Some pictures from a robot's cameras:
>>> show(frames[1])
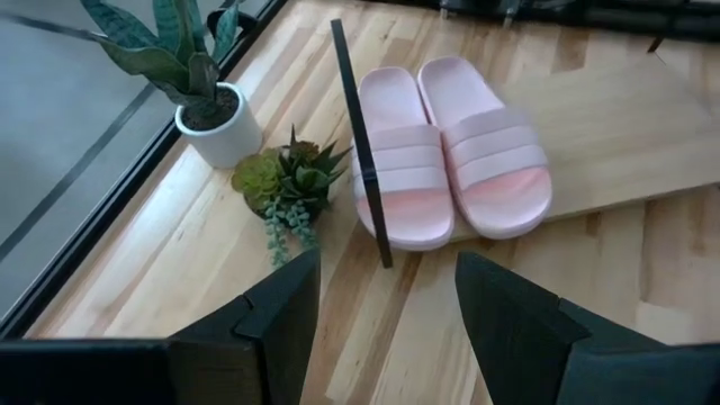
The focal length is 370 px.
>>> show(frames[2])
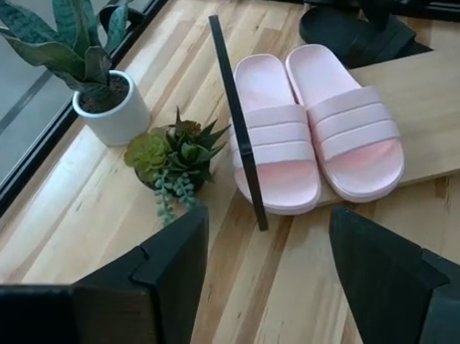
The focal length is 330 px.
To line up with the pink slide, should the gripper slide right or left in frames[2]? right
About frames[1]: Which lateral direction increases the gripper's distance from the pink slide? left
